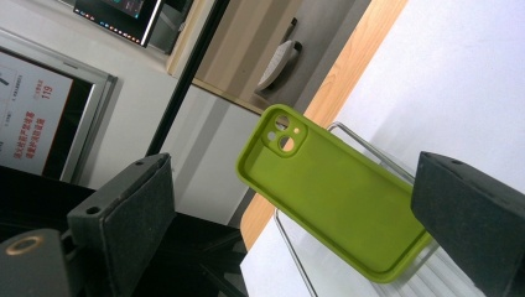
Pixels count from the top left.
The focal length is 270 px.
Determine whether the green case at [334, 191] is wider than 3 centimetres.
yes

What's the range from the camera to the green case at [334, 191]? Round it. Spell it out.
twenty-two centimetres

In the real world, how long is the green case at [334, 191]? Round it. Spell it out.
fifteen centimetres

